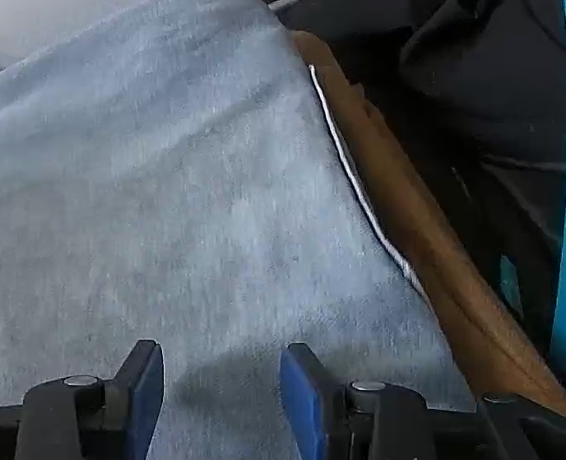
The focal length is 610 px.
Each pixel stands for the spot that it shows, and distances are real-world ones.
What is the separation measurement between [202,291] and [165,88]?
10.5cm

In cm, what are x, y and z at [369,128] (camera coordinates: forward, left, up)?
(25.2, -3.6, 4.2)

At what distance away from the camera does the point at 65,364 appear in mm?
169

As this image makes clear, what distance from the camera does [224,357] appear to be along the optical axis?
17.0 cm

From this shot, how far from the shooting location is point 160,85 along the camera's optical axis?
25.3cm

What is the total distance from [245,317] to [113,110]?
4.67 inches

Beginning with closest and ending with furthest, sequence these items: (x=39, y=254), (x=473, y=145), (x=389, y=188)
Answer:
(x=39, y=254) → (x=389, y=188) → (x=473, y=145)

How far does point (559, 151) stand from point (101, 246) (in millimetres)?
219

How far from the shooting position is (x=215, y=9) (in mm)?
266

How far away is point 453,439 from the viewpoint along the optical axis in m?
0.085

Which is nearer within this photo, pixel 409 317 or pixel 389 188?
pixel 409 317

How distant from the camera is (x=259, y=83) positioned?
0.249 m

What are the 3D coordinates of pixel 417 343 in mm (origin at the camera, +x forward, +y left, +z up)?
(165, -37, -31)

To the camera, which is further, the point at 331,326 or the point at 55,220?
the point at 55,220

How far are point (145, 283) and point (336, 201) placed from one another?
68mm

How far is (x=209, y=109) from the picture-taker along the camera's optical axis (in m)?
0.243

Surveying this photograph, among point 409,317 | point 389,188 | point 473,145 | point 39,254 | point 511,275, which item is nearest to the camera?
point 409,317

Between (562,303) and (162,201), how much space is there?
14.3cm

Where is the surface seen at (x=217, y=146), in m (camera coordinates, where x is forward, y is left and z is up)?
(0.230, 0.025, 0.031)

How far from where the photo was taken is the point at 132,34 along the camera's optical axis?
0.263m

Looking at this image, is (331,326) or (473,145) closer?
(331,326)

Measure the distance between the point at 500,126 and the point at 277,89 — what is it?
128 mm

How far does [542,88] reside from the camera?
11.49 inches
